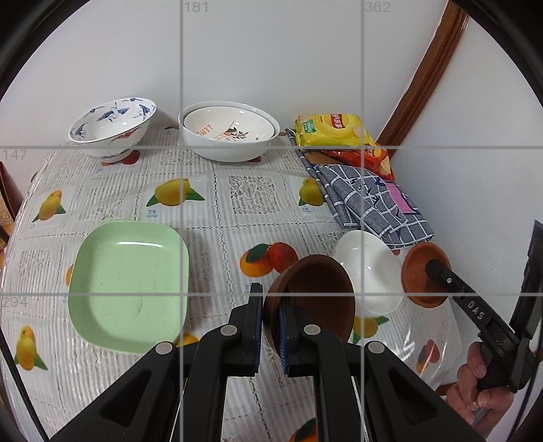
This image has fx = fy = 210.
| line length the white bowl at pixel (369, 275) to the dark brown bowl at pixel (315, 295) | 198 millimeters |
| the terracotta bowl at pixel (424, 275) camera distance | 188 millimeters |
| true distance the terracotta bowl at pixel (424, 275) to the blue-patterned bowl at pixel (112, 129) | 592 millimeters |
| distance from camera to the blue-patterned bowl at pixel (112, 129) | 309 millimeters |
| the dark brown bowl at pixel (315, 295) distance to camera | 131 millimeters |
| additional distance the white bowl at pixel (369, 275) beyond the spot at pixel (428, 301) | 115 millimeters |
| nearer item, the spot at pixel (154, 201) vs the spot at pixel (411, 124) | the spot at pixel (154, 201) |
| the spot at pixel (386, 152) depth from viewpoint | 456 millimeters |
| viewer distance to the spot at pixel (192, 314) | 213 millimeters |
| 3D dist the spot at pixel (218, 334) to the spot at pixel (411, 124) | 763 millimeters |
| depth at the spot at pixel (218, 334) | 71 millimeters |
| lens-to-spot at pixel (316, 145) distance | 437 millimeters |
